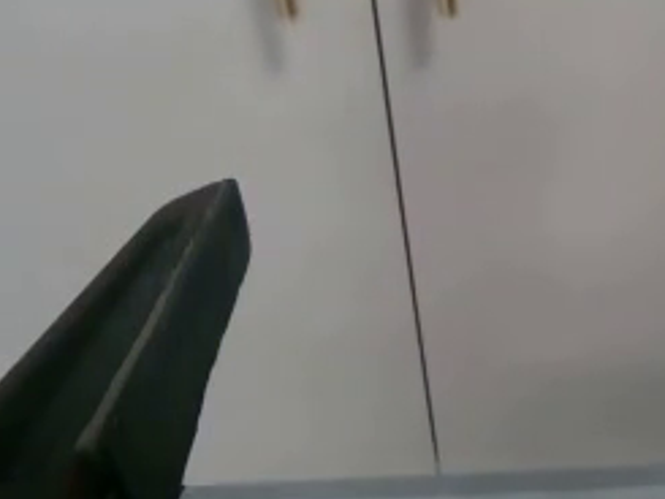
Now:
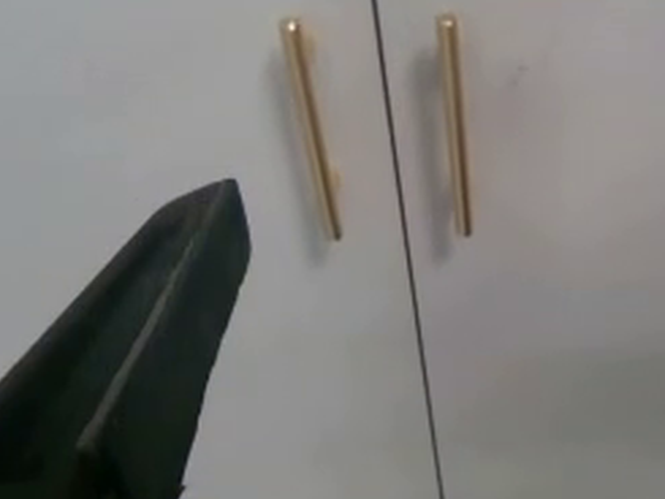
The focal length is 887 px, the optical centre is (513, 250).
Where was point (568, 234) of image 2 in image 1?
[570, 31]
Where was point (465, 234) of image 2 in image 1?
[448, 16]
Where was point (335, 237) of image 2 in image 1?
[290, 16]
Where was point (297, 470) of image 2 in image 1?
[261, 354]
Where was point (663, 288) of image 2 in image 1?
out of view
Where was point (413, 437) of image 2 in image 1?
[394, 312]
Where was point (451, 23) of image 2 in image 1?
out of view
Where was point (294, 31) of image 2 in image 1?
out of view
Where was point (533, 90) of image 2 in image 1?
out of view
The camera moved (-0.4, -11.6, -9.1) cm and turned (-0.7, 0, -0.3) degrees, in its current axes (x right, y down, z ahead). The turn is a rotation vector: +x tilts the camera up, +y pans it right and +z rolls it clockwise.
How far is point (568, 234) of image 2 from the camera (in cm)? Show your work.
Match in image 1: (570, 31)
Lens distortion: small
Corrected for the turn = (570, 31) rotated by (0.7, 0, 0.3) degrees = (571, 20)
Parallax in y = 20 - 234 = -214 px
Pixels from centre = 20 - 250 = -230 px
Depth = (focal length * move down - pixels from centre * move ahead) / parallax = (887 * (-11.6) - (-230) * (-9.1)) / (-214) = (-10289.2 - 2093) / (-214) = -12382.2 / (-214) = 57.9 cm
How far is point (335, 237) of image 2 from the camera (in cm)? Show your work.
Match in image 1: (290, 16)
Lens distortion: small
Corrected for the turn = (290, 16) rotated by (0.7, 0, 0.3) degrees = (291, 3)
Parallax in y = 3 - 237 = -234 px
Pixels from centre = 3 - 250 = -247 px
Depth = (focal length * move down - pixels from centre * move ahead) / parallax = (887 * (-11.6) - (-247) * (-9.1)) / (-234) = (-10289.2 - 2247.7) / (-234) = -12536.9 / (-234) = 53.6 cm
